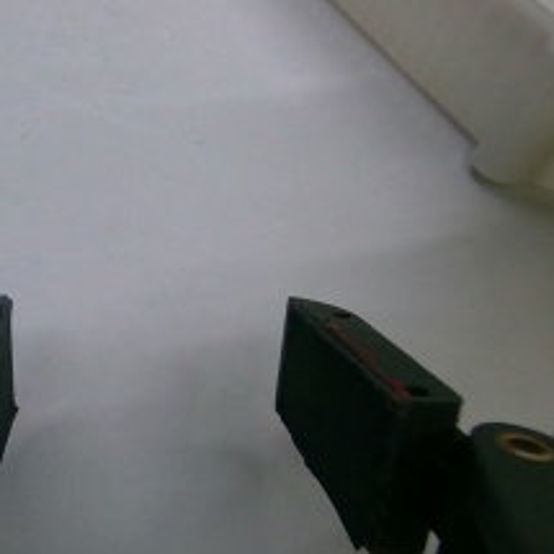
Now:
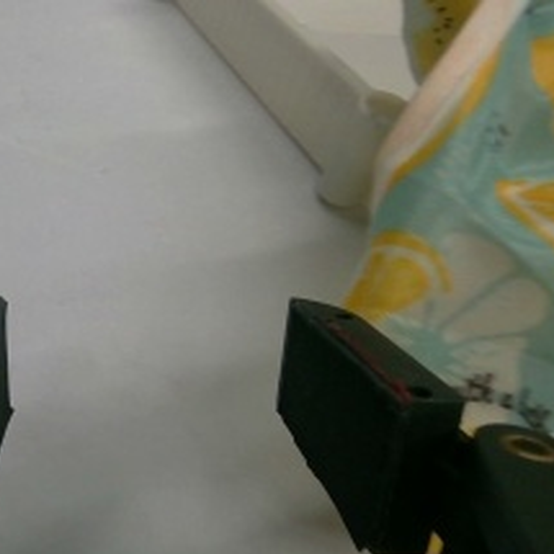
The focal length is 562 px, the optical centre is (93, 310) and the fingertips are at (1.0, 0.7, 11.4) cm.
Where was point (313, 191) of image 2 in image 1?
[464, 165]
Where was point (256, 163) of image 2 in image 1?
[386, 131]
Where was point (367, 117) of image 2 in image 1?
out of view
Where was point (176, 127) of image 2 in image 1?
[285, 89]
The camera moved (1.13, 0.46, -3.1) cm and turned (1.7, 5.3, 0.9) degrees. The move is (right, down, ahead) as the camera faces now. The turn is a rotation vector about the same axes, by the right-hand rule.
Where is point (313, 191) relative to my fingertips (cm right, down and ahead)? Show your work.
In image 1: (464, 165)
Lens distortion: small
Corrected for the turn = (464, 165) rotated by (-1.7, -5.3, -0.9) degrees = (389, 185)
Parallax in x = 389 - 313 = 76 px
Pixels from centre = 389 - 93 = 296 px
Depth = (focal length · move right - pixels from centre · move ahead) / parallax = (562 · 1.13 - 296 · (-3.1)) / 76 = (635.06 - (-917.6)) / 76 = 1552.66 / 76 = 20.4 cm
Right of the camera = (x - centre x) · depth / focal length = (313 - 93) · 20.4 / 562 = 8.0 cm
Down from the camera = (y - centre y) · depth / focal length = (191 - 310) · 20.4 / 562 = -4.3 cm
Offset = (right, down, depth) - fingertips = (8.0, -4.3, 20.4) - (1.0, 0.7, 11.4) = (7.0, -5.0, 9.0) cm
If I closed now, would that point be between the fingertips? no
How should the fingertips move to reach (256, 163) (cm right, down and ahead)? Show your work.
In image 1: (386, 131)
Lens distortion: small
Corrected for the turn = (386, 131) rotated by (-1.7, -5.3, -0.9) degrees = (318, 152)
Parallax in x = 318 - 256 = 62 px
Pixels from centre = 318 - 93 = 225 px
Depth = (focal length · move right - pixels from centre · move ahead) / parallax = (562 · 1.13 - 225 · (-3.1)) / 62 = (635.06 - (-697.5)) / 62 = 1332.56 / 62 = 21.5 cm
Right of the camera = (x - centre x) · depth / focal length = (256 - 93) · 21.5 / 562 = 6.2 cm
Down from the camera = (y - centre y) · depth / focal length = (163 - 310) · 21.5 / 562 = -5.6 cm
Offset = (right, down, depth) - fingertips = (6.2, -5.6, 21.5) - (1.0, 0.7, 11.4) = (5.2, -6.3, 10.1) cm
If I closed now, would that point be between the fingertips? no
